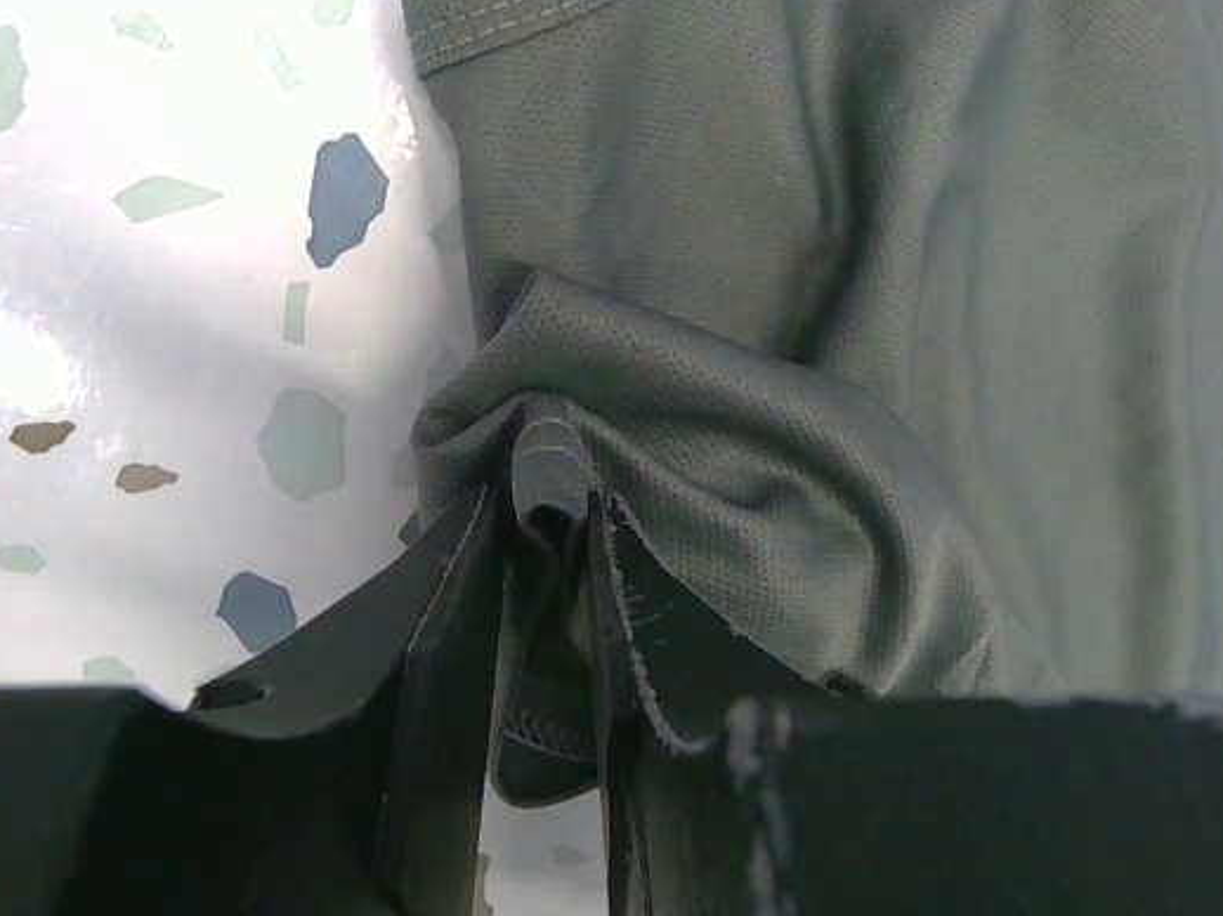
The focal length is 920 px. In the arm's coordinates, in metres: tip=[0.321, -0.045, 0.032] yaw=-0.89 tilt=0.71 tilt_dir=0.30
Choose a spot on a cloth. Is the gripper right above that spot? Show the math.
Cloth: at (891, 114)
Going straight down, the gripper lands at: (542, 508)
Offset right in the picture: about 0.066 m
Offset up in the picture: about 0.065 m
Picture right, in the arm's axes = (cos(yaw), sin(yaw)) = (cos(-0.89), sin(-0.89)) = (0.629, -0.777)
Picture up, in the arm's axes = (-sin(yaw), cos(yaw)) = (0.777, 0.629)
Move = offset right * picture right + offset up * picture up = 0.066 * (0.629, -0.777) + 0.065 * (0.777, 0.629) = (0.092, -0.010) m
New position = tip + move = (0.321, -0.045) + (0.092, -0.010) = (0.413, -0.055) m
Length of the move = sqrt(0.092^2 + (-0.010)^2) = 0.093 m
Lined up (within 0.02 m)? 0.093 >= 0.02, so no
